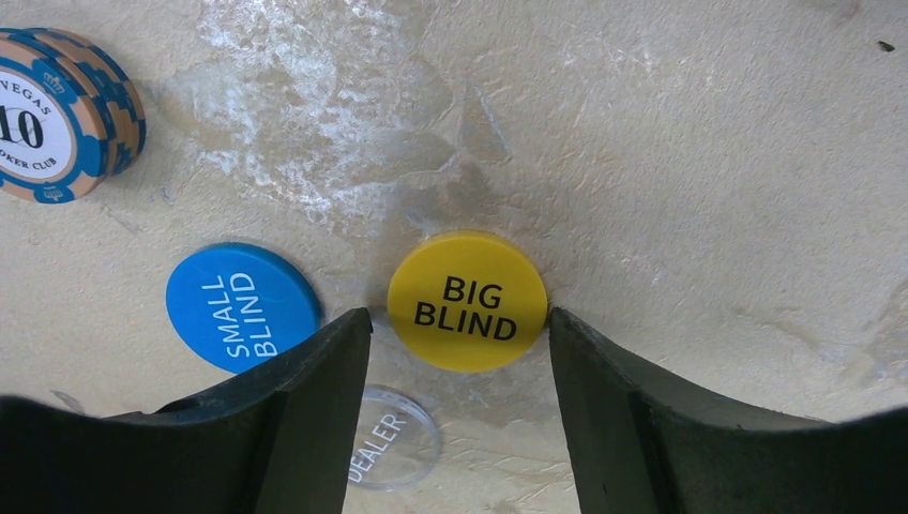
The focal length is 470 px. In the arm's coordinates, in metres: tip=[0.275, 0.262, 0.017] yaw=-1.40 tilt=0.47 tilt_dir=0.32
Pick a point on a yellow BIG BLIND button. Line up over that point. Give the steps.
Yellow BIG BLIND button: at (468, 302)
Spot straight below the gripper: (457, 340)
Gap right in the image: about 0.004 m
Gap up in the image: about 0.015 m
Image right, in the arm's axes = (cos(yaw), sin(yaw)) = (cos(-1.40), sin(-1.40)) = (0.170, -0.985)
Image up, in the arm's axes = (-sin(yaw), cos(yaw)) = (0.985, 0.170)
Move = gap right * image right + gap up * image up = 0.004 * (0.170, -0.985) + 0.015 * (0.985, 0.170) = (0.015, -0.001) m
New position = tip + move = (0.275, 0.262) + (0.015, -0.001) = (0.290, 0.261) m
Distance to move = sqrt(0.015^2 + (-0.001)^2) = 0.015 m
Lined up before the move (within 0.02 m)? 0.015 < 0.02, so yes
